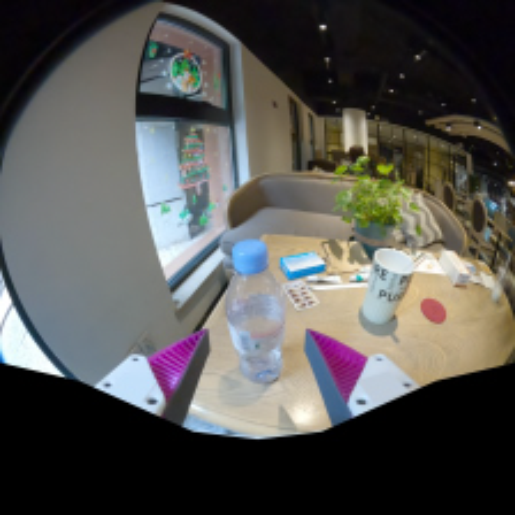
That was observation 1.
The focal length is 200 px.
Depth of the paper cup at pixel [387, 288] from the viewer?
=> 29.4 cm
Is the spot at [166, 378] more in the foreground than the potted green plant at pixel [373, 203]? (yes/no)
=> yes
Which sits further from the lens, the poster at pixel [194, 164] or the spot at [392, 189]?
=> the poster at pixel [194, 164]
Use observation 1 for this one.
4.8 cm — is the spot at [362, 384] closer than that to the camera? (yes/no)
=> no
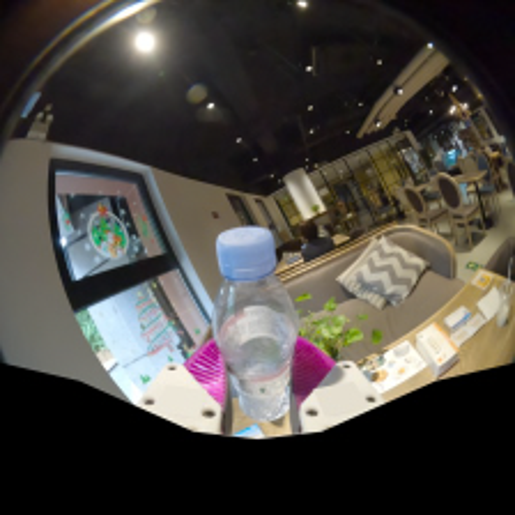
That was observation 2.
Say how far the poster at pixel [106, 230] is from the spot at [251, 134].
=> 301.0 cm
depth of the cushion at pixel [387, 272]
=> 106.1 cm
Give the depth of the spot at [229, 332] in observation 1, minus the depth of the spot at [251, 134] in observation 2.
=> -278.2 cm
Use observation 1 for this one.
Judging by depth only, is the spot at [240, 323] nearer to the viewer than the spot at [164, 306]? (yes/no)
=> yes
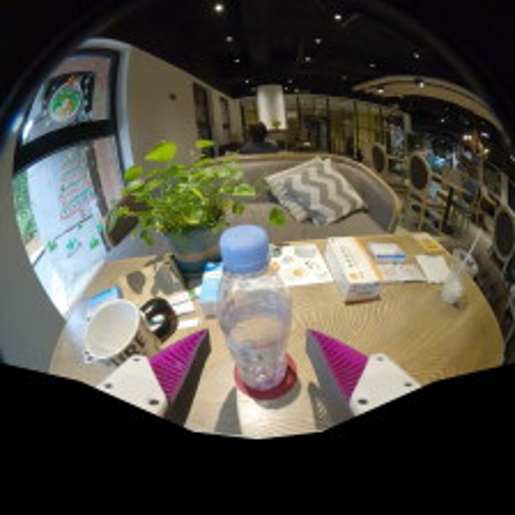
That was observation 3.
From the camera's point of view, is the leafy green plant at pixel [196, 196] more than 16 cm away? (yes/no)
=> yes
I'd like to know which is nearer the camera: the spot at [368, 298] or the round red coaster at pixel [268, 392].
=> the round red coaster at pixel [268, 392]
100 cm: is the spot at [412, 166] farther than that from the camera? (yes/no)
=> yes
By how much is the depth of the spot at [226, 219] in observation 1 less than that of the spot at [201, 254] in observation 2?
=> 70.7 cm
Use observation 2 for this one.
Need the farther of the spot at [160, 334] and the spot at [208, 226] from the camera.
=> the spot at [208, 226]
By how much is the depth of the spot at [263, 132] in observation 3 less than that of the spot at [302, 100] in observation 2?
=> 83.2 cm
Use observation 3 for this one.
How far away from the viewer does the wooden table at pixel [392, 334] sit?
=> 27.0 cm
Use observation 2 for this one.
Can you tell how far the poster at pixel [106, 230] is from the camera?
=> 112.0 cm
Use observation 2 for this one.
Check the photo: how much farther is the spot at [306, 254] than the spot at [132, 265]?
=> 75.5 cm
